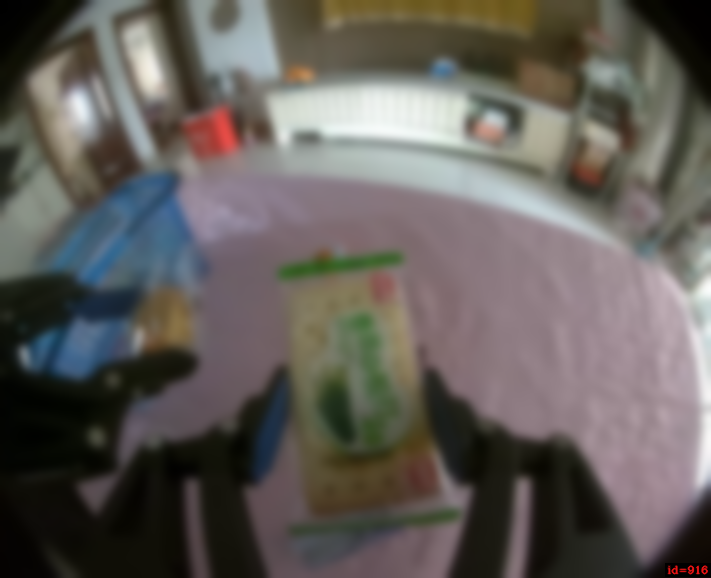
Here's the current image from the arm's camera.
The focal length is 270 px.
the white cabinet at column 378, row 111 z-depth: 119.5 centimetres
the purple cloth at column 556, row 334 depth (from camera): 21.1 centimetres
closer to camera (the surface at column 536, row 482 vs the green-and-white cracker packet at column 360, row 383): the surface at column 536, row 482
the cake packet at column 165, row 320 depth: 10.9 centimetres
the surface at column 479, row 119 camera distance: 106.5 centimetres
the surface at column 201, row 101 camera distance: 224.3 centimetres
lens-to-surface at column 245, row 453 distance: 6.8 centimetres
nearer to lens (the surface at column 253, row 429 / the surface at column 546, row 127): the surface at column 253, row 429
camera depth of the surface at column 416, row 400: 10.0 centimetres
